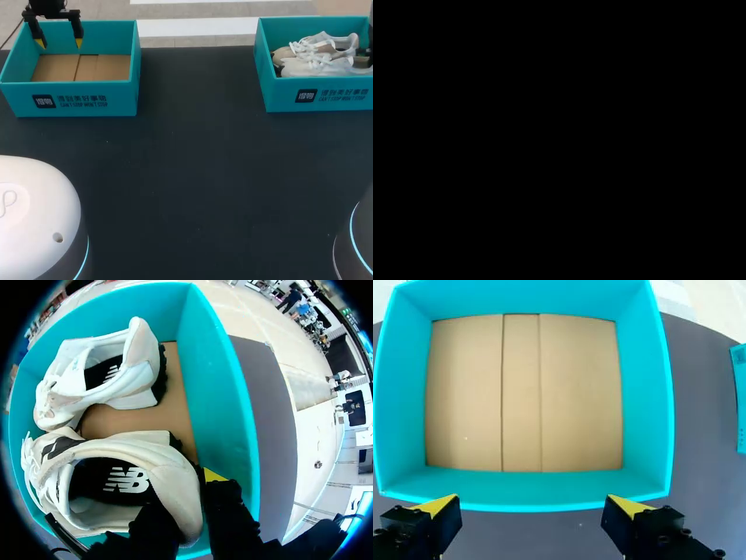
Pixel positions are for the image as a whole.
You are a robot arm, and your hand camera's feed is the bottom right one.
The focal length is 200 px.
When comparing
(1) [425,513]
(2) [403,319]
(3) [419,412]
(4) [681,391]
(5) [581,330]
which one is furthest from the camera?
(4) [681,391]

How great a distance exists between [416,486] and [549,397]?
0.248m

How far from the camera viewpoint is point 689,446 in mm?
380

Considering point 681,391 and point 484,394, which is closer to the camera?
point 484,394

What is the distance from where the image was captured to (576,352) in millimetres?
341

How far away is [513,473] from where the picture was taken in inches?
12.59

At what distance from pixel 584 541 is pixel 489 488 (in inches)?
9.21

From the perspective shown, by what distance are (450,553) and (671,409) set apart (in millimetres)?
471

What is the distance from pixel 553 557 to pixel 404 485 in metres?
0.305

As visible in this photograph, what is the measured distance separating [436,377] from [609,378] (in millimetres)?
312

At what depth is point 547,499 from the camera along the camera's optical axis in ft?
0.703

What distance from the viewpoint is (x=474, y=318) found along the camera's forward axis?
1.032ft

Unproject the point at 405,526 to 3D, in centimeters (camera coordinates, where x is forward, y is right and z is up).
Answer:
(5.2, -5.7, -4.1)

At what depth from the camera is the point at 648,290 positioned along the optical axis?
0.219 meters

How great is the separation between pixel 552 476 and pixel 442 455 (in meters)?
0.194

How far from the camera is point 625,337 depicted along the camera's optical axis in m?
0.319

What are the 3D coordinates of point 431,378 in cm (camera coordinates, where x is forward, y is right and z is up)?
(30.5, -22.8, 7.7)

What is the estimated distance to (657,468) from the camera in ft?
0.796

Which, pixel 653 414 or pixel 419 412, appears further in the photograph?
pixel 419 412

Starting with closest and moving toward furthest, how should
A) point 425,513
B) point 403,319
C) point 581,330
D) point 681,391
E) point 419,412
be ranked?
point 425,513, point 403,319, point 419,412, point 581,330, point 681,391

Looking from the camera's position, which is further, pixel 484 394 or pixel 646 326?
pixel 484 394

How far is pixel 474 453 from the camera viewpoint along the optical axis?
31.5cm

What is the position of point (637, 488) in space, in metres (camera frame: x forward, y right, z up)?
(0.236, 0.103, -0.087)
